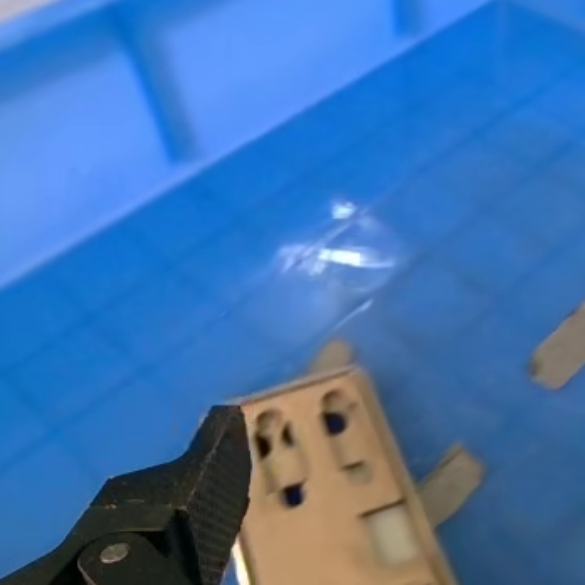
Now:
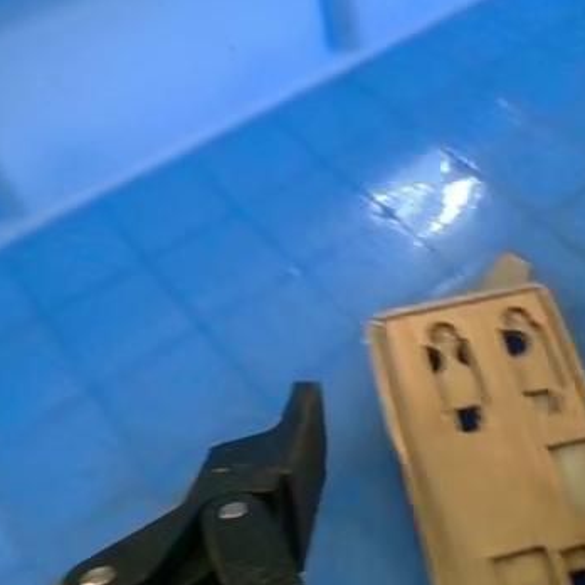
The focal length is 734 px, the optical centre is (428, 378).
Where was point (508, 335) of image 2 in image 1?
[328, 416]
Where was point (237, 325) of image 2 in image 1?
[88, 427]
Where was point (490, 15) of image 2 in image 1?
[320, 119]
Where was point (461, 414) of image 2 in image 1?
[287, 492]
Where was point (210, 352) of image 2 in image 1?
[63, 455]
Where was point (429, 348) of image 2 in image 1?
[258, 436]
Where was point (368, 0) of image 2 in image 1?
[203, 117]
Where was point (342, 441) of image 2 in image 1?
hidden
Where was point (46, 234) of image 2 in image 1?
out of view
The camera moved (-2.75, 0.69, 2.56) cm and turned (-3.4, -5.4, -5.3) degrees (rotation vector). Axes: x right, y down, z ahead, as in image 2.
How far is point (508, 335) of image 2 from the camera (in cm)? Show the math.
Match in image 1: (328, 416)
Lens distortion: small
With the camera's turn undone = (328, 416) rotated by (3.4, 5.4, 5.3) degrees = (397, 366)
Shift in x = 397 − 508 = -111 px
Pixels from centre = 397 − 428 = -31 px
Depth = (focal length × move right − pixels from centre × move ahead) / shift = (734 × (-2.75) − (-31) × 2.56) / (-111) = (-2018.5 − (-79.36)) / (-111) = -1939.14 / (-111) = 17.5 cm
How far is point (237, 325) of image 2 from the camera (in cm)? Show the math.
Match in image 1: (88, 427)
Lens distortion: small
With the camera's turn undone = (88, 427) rotated by (3.4, 5.4, 5.3) degrees = (168, 355)
Shift in x = 168 − 237 = -69 px
Pixels from centre = 168 − 428 = -260 px
Depth = (focal length × move right − pixels from centre × move ahead) / shift = (734 × (-2.75) − (-260) × 2.56) / (-69) = (-2018.5 − (-665.6)) / (-69) = -1352.9 / (-69) = 19.6 cm
